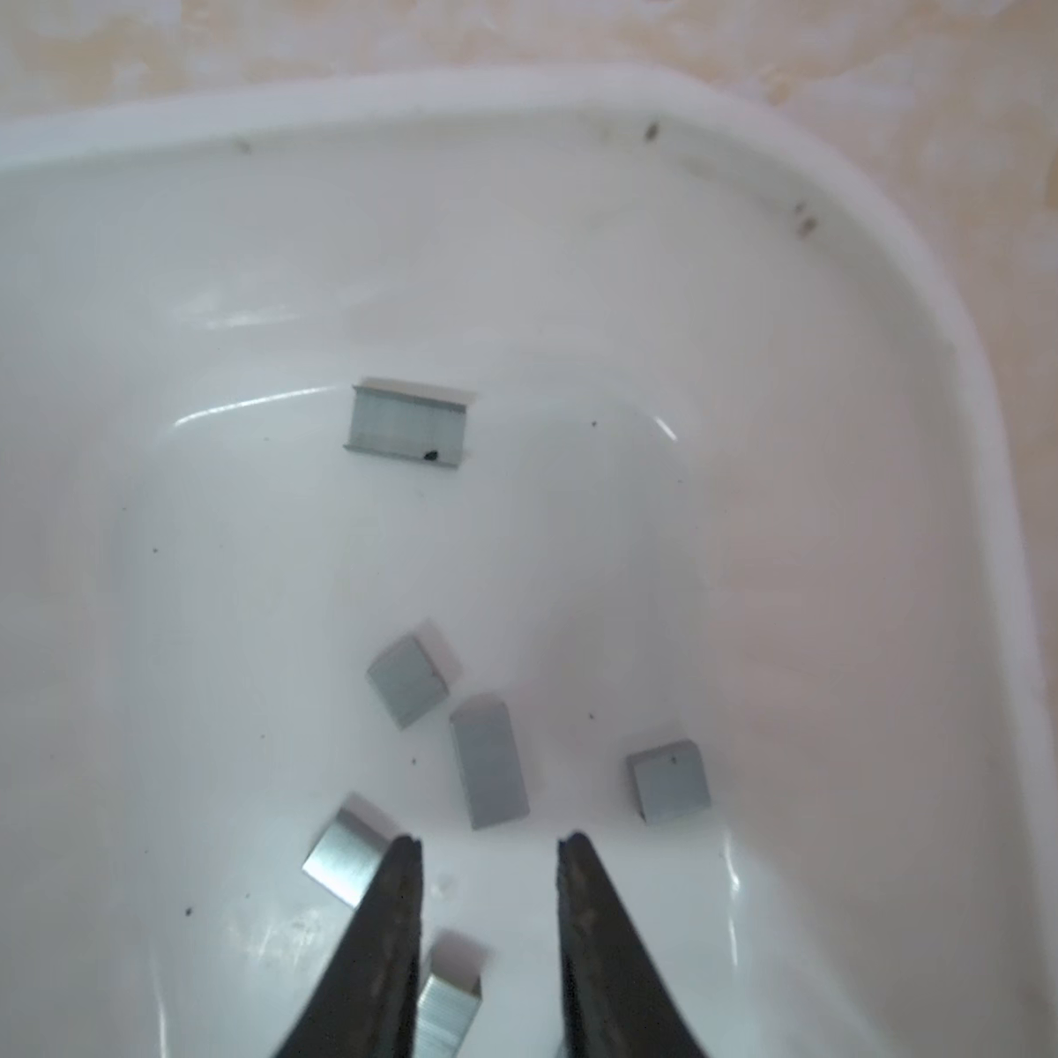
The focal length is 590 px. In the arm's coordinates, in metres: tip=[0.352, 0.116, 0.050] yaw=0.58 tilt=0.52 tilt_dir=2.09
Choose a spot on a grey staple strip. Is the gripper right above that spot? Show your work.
Grey staple strip: at (488, 758)
Spot straight below the gripper: (474, 785)
Offset right in the image ~ 0.002 m
Offset up in the image ~ 0.006 m
Image right, in the arm's axes = (cos(yaw), sin(yaw)) = (cos(0.58), sin(0.58)) = (0.836, 0.548)
Image up, in the arm's axes = (-sin(yaw), cos(yaw)) = (-0.548, 0.836)
Move = offset right * image right + offset up * image up = 0.002 * (0.836, 0.548) + 0.006 * (-0.548, 0.836) = (-0.002, 0.006) m
Target = tip + move = (0.352, 0.116) + (-0.002, 0.006) = (0.350, 0.122) m
Length of the move = sqrt((-0.002)**2 + 0.006**2) = 0.006 m
Lined up (within 0.02 m)? 0.006 < 0.02, so yes
